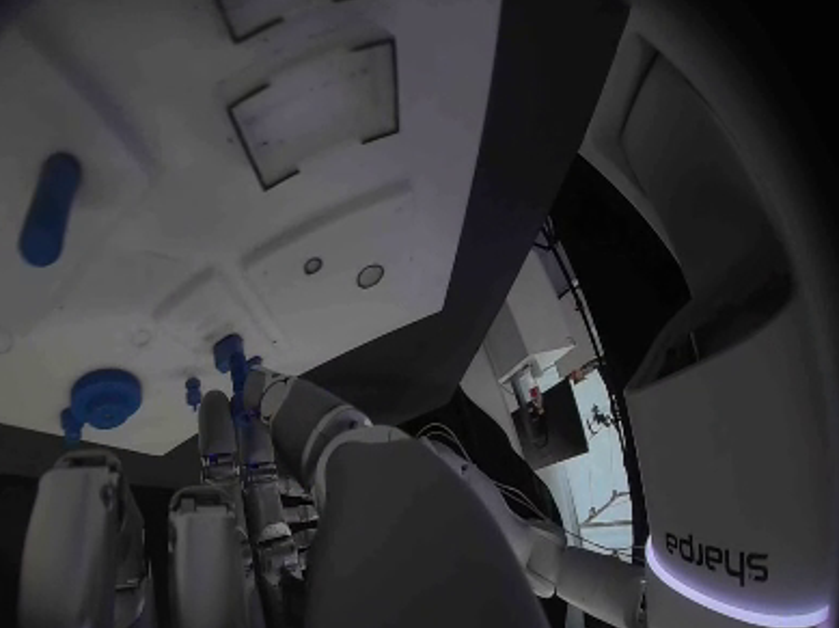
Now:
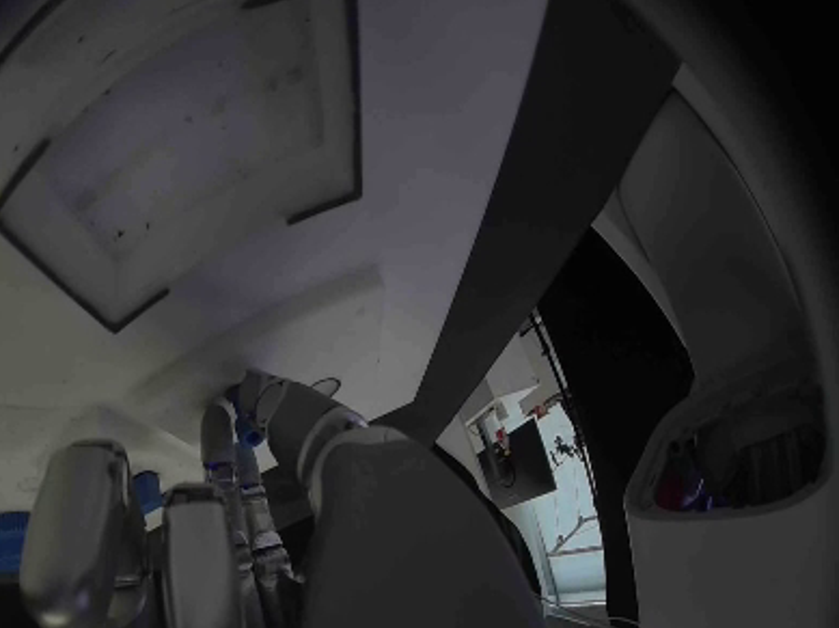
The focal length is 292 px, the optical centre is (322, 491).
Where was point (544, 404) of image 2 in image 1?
[581, 369]
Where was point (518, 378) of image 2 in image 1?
[553, 336]
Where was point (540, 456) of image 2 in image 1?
[574, 420]
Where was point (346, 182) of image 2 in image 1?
[390, 122]
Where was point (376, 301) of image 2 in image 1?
[409, 203]
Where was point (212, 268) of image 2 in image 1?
[310, 169]
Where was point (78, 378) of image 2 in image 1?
[208, 235]
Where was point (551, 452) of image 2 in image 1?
[586, 419]
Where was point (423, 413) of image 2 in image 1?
[453, 329]
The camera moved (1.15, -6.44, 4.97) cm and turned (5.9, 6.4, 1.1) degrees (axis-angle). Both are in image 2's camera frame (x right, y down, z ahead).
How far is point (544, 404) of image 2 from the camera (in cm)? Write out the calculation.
Match in image 1: (581, 369)
Lens distortion: too large to triangulate
Depth ≈ 228.8 cm
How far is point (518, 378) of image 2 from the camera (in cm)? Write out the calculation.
Match in image 1: (553, 336)
Lens distortion: too large to triangulate
Depth ≈ 146.1 cm
